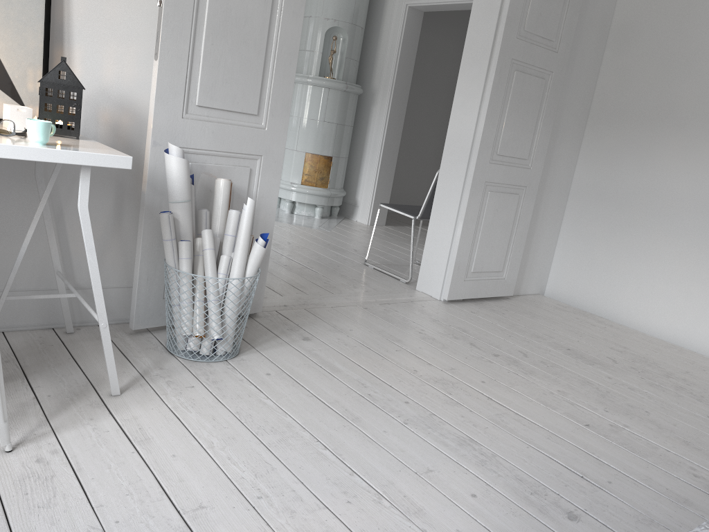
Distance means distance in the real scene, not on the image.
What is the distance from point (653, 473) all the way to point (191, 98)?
2164 millimetres

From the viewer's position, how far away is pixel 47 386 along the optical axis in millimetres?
1974

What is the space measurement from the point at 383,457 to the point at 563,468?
618mm

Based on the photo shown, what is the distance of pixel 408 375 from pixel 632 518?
3.33ft

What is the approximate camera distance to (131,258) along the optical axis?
256 cm

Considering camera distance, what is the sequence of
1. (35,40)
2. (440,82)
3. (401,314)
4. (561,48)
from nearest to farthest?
1. (35,40)
2. (401,314)
3. (561,48)
4. (440,82)

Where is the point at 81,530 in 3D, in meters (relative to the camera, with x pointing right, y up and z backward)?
(-0.61, -0.60, -1.37)

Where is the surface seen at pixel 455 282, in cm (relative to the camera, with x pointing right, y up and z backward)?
(62, -12, -379)

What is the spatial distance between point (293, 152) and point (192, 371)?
400cm

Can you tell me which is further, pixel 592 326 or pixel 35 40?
pixel 592 326

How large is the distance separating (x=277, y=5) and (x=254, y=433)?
1739 millimetres

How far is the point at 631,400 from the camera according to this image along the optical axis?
2733 millimetres

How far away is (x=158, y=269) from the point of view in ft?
8.17

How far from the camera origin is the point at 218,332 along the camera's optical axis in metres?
2.35

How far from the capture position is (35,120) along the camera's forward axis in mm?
1697

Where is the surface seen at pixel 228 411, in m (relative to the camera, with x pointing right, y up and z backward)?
(-0.41, -0.48, -2.01)

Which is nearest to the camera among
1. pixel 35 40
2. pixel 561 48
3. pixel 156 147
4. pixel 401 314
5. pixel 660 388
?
pixel 35 40

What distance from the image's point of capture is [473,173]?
3.62 meters

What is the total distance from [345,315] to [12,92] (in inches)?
71.6

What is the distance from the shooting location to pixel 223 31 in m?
2.41

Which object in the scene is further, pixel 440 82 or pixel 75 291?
pixel 440 82

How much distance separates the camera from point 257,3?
2488 millimetres

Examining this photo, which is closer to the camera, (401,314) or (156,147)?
(156,147)
